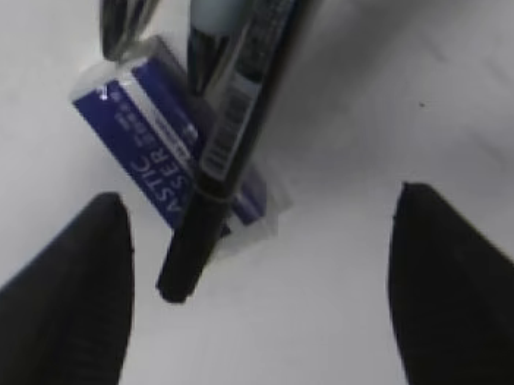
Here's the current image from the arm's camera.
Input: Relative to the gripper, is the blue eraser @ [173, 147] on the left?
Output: Yes
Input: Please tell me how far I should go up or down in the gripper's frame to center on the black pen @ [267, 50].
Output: Up 26 millimeters
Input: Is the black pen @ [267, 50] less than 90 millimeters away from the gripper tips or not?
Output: Yes
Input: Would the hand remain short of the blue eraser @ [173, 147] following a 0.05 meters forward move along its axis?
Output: No
